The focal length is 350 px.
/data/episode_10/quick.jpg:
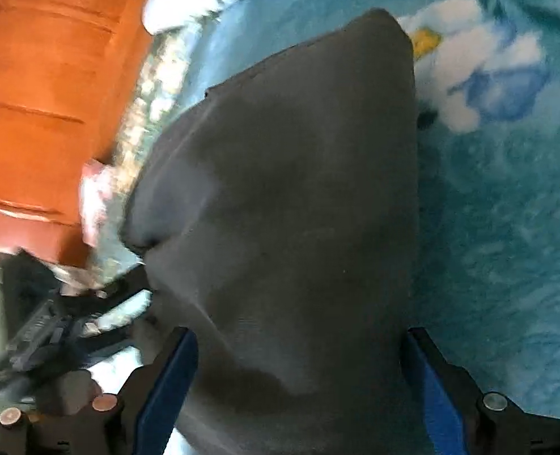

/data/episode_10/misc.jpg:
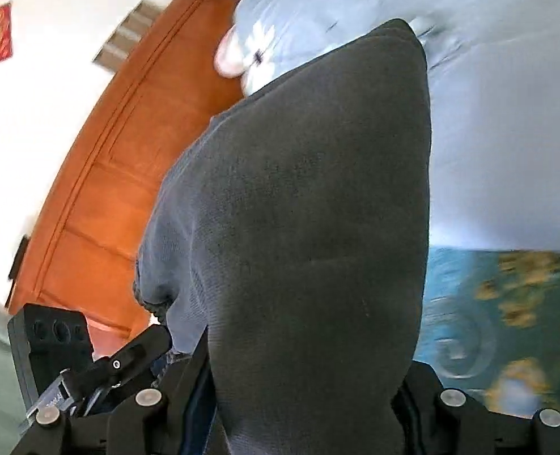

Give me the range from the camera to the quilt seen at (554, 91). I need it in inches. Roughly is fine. 12 inches
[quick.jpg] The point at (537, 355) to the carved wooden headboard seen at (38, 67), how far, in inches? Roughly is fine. 42 inches
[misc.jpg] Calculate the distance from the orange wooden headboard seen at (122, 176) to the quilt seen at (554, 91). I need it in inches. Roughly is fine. 51 inches
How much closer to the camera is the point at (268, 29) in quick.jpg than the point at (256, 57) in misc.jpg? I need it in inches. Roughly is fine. 30 inches
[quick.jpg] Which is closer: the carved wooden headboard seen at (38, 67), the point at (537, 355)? The point at (537, 355)
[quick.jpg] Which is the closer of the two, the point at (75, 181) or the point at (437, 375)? The point at (437, 375)
